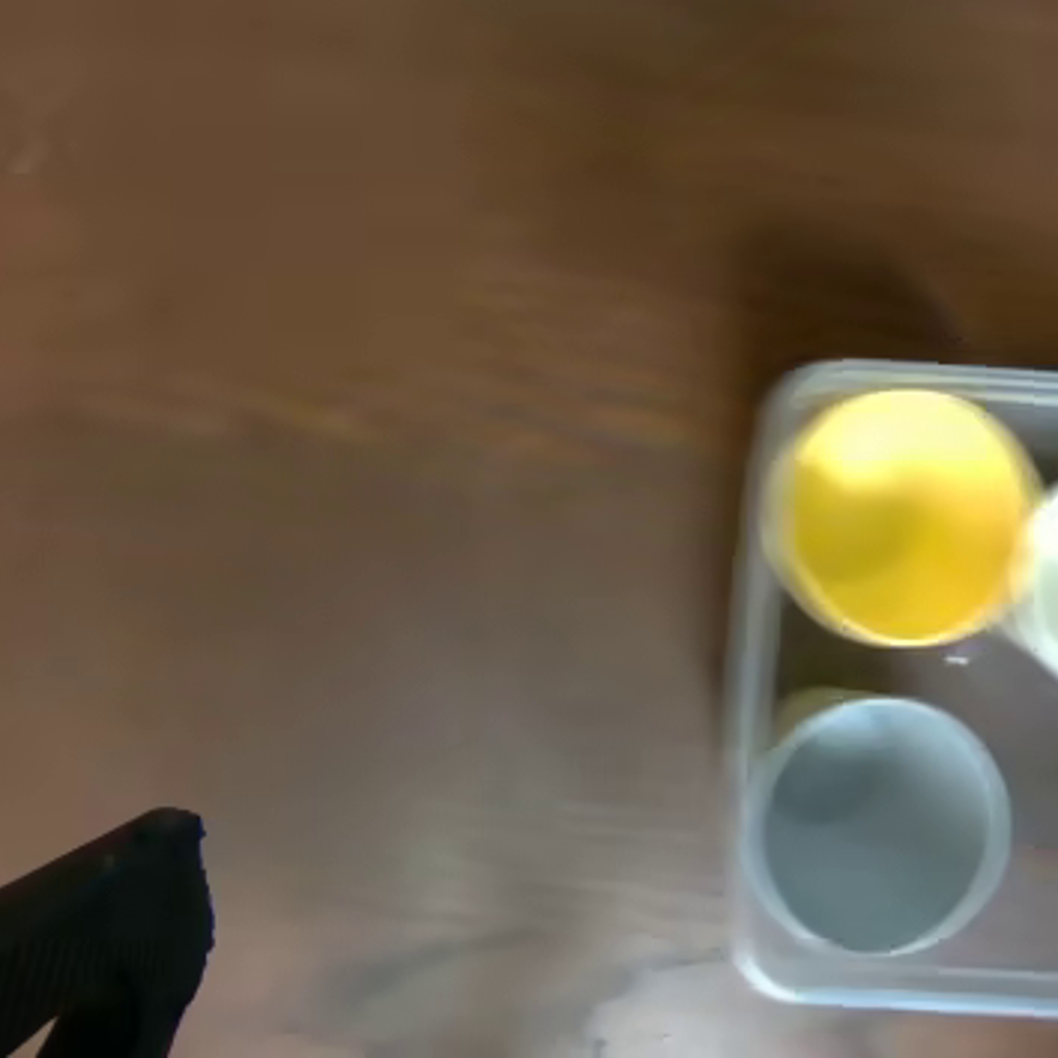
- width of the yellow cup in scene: 8 cm.
